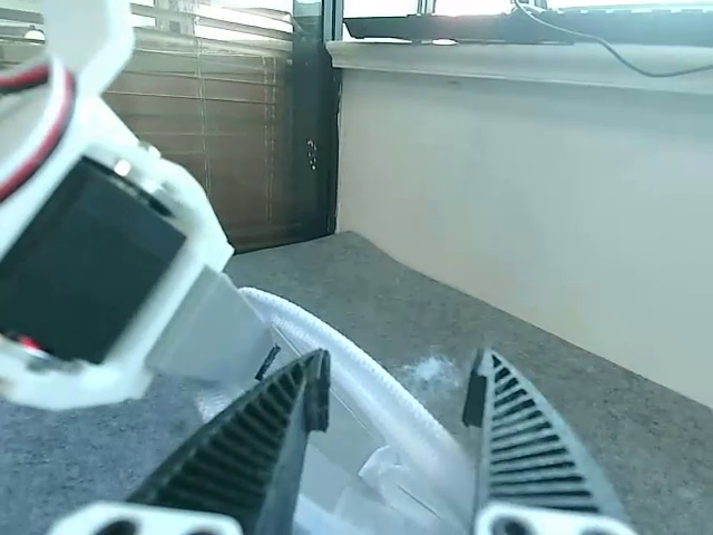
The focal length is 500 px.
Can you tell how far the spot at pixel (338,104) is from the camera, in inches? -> about 31.2 in
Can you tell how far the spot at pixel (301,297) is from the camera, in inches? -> about 24.0 in
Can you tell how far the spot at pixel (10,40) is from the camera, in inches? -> about 21.5 in
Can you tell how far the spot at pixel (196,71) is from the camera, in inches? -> about 27.0 in
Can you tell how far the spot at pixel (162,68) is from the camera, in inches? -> about 25.9 in
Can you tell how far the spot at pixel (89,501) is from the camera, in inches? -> about 12.3 in
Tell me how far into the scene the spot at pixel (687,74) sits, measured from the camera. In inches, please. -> about 15.8 in
